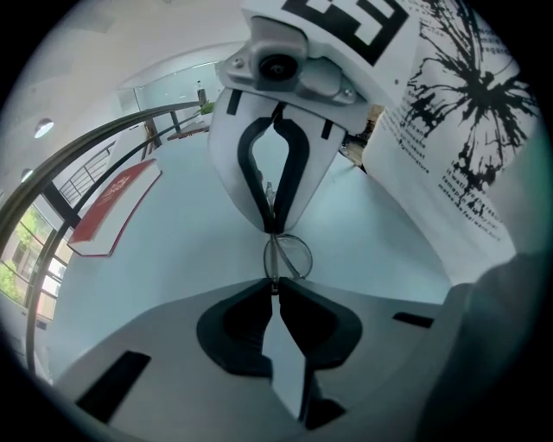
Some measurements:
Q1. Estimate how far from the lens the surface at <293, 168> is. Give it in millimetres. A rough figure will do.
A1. 110 millimeters

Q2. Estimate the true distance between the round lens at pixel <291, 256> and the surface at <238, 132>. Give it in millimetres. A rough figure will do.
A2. 135 millimeters

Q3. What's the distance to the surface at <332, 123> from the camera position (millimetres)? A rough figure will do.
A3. 95 millimeters

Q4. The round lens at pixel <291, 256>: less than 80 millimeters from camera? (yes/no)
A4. no

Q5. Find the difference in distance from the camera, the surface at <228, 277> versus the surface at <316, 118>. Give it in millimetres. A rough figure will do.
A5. 38 millimeters

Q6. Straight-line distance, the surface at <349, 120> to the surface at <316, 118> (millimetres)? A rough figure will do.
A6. 32 millimeters

